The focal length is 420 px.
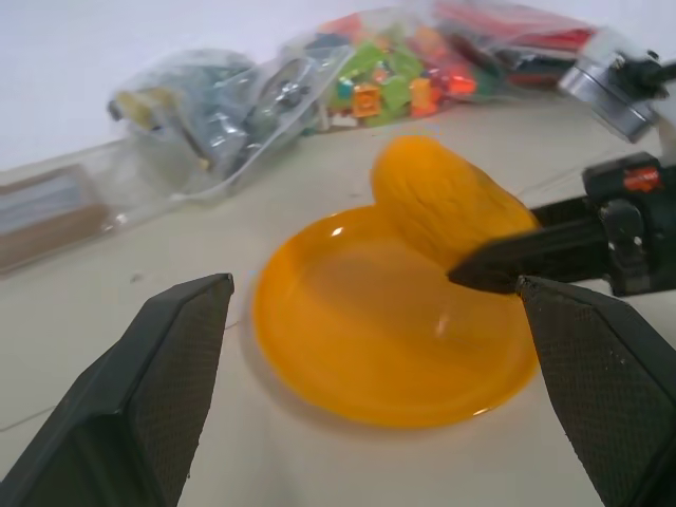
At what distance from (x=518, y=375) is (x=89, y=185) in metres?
0.481

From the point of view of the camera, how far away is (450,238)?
216mm

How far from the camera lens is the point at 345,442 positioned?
229 millimetres

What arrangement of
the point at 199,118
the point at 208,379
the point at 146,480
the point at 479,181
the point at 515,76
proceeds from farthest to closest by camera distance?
the point at 515,76 → the point at 199,118 → the point at 479,181 → the point at 208,379 → the point at 146,480

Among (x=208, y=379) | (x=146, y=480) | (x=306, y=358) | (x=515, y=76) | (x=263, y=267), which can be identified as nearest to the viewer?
(x=146, y=480)

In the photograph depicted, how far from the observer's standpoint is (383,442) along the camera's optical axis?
0.229 m

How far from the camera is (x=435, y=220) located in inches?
8.55

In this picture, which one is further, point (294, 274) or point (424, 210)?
point (294, 274)

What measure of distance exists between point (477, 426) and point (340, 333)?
0.103 m

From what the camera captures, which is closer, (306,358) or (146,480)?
(146,480)

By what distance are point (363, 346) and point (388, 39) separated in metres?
0.492

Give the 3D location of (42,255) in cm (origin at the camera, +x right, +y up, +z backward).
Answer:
(-29.4, -0.1, -40.6)

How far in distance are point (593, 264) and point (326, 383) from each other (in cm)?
15.8

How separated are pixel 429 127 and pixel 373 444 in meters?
0.425

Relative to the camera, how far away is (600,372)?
0.071 metres

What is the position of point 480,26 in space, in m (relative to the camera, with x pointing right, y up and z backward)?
(0.193, 0.316, -0.574)

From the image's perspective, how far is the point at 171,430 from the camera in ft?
0.220

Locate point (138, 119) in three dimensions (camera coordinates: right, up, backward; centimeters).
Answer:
(-22.9, 15.3, -46.9)

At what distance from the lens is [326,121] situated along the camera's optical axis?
53.9 cm

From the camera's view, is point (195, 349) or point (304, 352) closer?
point (195, 349)

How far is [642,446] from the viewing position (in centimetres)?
6.2

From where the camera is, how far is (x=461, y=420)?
0.231m

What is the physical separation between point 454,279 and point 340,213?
0.167 meters
